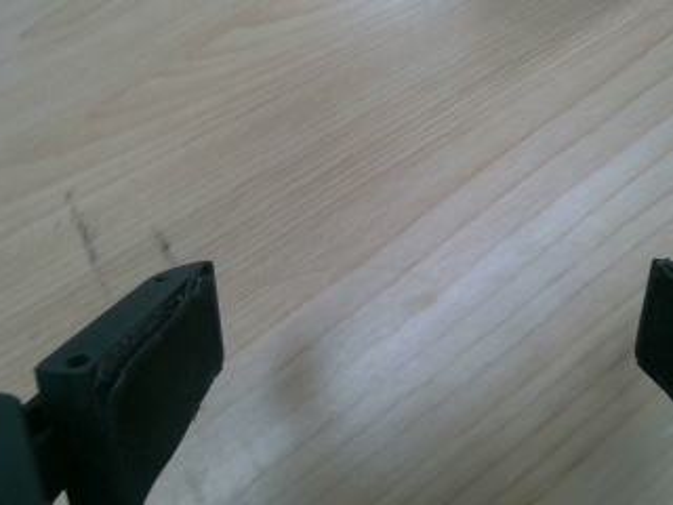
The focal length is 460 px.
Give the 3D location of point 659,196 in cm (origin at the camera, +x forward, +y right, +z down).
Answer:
(12.2, 9.2, -1.6)

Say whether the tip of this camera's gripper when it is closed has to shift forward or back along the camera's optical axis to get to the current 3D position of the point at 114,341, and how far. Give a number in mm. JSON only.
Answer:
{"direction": "back", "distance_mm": 47}

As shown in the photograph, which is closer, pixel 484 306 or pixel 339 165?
pixel 484 306

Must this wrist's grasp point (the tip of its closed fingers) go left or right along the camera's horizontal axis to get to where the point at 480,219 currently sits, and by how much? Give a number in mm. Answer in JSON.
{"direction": "right", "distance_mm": 21}

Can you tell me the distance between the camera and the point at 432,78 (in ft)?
0.490

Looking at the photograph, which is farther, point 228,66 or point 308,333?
point 228,66

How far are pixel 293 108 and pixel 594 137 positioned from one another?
0.316ft

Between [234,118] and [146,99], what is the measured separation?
0.036m

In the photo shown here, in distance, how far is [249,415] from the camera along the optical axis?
122mm

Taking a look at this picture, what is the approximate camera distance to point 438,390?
0.115 m

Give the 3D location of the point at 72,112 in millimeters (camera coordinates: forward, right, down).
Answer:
(172, -94, -50)

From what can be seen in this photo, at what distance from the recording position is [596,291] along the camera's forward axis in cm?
11.6

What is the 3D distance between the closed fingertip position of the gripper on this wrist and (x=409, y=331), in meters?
0.017

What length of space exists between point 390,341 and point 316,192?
5.1 cm

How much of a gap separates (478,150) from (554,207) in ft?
0.094

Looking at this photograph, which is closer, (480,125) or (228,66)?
(480,125)

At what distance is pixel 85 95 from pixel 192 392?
5.46 inches

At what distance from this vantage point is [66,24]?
0.191 meters

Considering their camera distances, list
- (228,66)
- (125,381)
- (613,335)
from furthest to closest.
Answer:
(228,66) > (613,335) > (125,381)

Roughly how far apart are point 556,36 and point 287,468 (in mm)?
157

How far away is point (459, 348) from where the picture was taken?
0.385 ft

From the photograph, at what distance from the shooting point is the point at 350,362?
0.122m

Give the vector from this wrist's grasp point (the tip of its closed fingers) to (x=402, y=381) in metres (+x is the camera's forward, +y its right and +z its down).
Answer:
(0.005, -0.003, 0.026)

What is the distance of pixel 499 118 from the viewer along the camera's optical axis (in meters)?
0.140

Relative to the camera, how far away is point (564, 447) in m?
0.104

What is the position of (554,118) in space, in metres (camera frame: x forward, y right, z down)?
(0.136, 0.068, -0.042)

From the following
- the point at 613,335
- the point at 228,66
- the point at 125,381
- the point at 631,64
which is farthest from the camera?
the point at 228,66
